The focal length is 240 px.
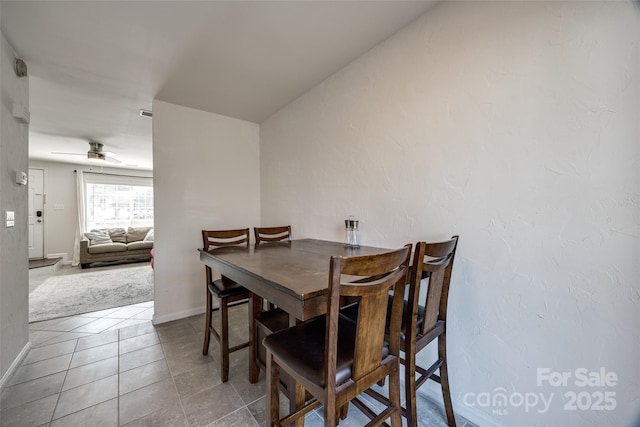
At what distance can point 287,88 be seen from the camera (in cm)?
252

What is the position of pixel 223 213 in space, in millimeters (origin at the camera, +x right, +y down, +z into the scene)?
(-1253, 0, 3164)

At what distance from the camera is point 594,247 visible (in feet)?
3.30

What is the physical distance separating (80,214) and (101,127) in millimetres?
3501

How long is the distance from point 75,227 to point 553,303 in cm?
830

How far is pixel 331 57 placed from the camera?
2025 millimetres

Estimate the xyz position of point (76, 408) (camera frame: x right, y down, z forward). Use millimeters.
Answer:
(-1455, 1165, 1456)

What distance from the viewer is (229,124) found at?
321cm

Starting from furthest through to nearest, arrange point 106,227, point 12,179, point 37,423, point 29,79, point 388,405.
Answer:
point 106,227 → point 29,79 → point 12,179 → point 37,423 → point 388,405

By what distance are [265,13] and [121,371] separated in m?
2.70

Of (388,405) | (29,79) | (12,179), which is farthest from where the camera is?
(29,79)

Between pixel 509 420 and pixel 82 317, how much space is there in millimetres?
3955

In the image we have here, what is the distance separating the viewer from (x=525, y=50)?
3.85 feet

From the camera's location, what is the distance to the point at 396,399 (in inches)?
39.8

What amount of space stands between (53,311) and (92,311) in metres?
0.45

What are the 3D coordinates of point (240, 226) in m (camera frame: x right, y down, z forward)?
(-1.08, 0.18, 3.31)

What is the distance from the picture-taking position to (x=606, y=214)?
98 centimetres

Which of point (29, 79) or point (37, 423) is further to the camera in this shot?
point (29, 79)

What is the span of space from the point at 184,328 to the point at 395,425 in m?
2.29

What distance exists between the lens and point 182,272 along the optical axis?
2820 mm

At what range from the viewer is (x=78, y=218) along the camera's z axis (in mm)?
5680

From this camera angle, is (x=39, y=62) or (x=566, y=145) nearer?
(x=566, y=145)

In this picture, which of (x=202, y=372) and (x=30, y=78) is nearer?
(x=202, y=372)
